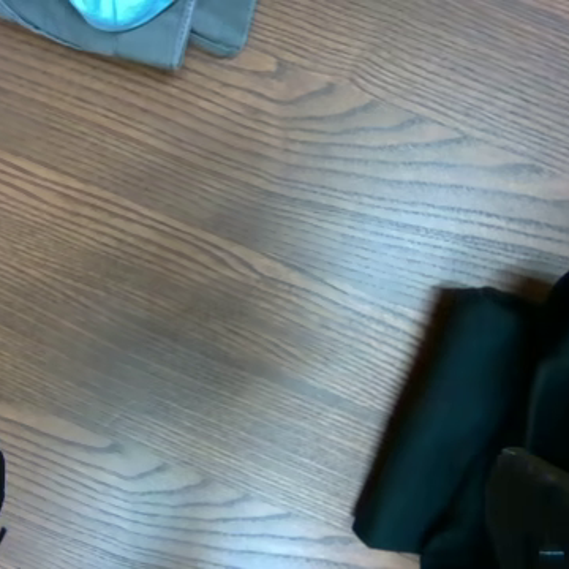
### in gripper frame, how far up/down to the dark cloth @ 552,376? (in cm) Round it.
You'd move 11 centimeters down.

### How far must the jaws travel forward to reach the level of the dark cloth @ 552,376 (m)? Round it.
Close to 0.17 meters.

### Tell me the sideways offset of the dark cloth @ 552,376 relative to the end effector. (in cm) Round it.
18 centimeters to the right, roughly.

